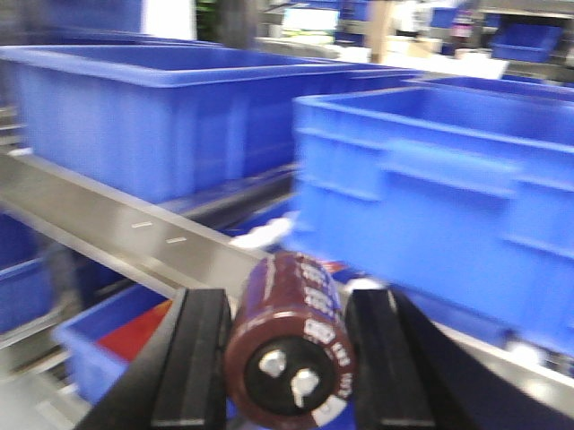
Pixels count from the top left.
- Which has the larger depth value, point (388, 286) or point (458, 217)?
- point (388, 286)
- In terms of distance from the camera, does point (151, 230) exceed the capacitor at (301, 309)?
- yes
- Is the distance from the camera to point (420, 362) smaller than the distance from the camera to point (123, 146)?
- yes
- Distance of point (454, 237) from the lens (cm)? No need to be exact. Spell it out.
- thirty-eight centimetres
